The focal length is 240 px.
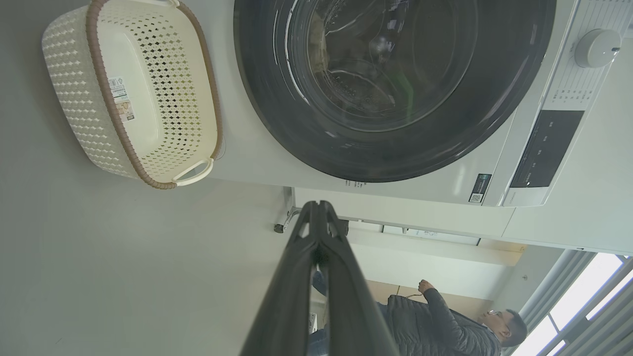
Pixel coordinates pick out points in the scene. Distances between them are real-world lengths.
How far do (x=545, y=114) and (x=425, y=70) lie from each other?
20.6cm

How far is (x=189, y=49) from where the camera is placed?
1.503ft

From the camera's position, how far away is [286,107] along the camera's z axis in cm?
45.3

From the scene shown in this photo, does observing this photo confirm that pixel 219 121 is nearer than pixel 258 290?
Yes

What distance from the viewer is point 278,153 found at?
536mm

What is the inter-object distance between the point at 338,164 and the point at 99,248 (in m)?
0.467

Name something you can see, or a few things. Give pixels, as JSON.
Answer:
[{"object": "person", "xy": [445, 322]}]

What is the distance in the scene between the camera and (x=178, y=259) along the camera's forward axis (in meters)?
0.628

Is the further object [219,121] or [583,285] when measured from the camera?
[583,285]

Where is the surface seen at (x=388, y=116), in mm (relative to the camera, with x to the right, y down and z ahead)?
(138, -106, 454)

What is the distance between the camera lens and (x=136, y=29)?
426 mm

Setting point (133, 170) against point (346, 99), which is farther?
point (346, 99)

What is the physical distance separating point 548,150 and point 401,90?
0.905 feet

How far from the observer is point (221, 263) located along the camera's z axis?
85.0cm

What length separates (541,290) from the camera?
124.82 inches

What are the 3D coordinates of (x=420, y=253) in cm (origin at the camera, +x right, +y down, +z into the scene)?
(173.1, 134.1, 395.4)

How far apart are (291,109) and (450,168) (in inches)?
12.90

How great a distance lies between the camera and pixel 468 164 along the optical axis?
0.450 meters
